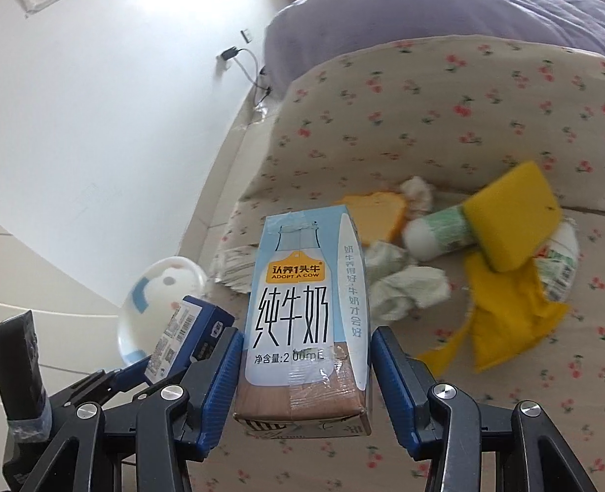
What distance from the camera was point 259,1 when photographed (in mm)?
1564

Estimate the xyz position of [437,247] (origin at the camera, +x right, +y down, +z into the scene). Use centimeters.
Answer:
(11.4, 0.1, 23.9)

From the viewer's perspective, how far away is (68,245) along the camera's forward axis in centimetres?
52.8

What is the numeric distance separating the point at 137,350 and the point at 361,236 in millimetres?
388

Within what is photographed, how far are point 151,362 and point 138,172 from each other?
672mm

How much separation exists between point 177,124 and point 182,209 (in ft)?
0.97

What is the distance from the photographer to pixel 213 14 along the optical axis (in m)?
1.09

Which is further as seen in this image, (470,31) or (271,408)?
(470,31)

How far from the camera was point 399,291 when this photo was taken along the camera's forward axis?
0.21 m

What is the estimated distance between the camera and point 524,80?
165 millimetres

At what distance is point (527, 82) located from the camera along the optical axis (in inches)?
6.48

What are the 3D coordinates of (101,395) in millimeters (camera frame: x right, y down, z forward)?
(-172, 125, 193)

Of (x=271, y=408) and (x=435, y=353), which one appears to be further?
(x=435, y=353)

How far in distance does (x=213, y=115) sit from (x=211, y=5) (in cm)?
65.8

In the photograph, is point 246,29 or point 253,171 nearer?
point 253,171

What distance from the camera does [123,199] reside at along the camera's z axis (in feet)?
2.25

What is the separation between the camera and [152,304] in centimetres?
47.4

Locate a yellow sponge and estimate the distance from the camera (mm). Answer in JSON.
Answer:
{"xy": [510, 213], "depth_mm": 178}

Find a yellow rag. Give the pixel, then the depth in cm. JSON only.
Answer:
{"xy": [507, 313], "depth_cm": 16.4}

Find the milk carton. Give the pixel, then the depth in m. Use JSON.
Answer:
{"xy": [303, 304], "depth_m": 0.120}
